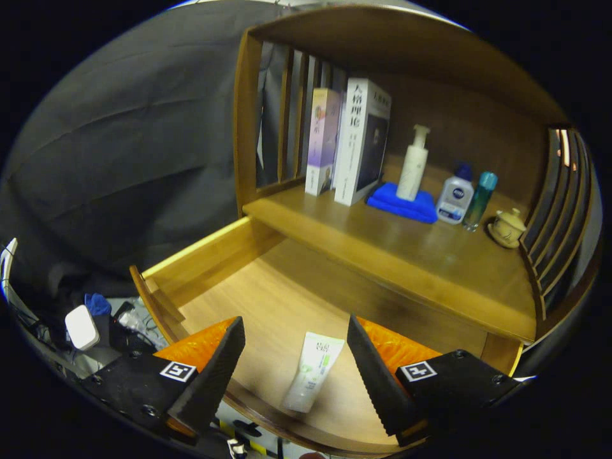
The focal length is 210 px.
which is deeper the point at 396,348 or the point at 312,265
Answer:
It would be the point at 312,265.
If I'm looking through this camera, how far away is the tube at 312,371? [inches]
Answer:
Around 8 inches.
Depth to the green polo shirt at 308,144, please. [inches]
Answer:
I can't answer that: there isn't a green polo shirt in the photo.
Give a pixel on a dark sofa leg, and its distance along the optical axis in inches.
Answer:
I don't see a dark sofa leg.
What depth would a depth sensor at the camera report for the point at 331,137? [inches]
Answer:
About 14 inches.
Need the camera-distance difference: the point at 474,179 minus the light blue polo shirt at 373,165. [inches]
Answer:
I can't tell, because I don't see any light blue polo shirt.
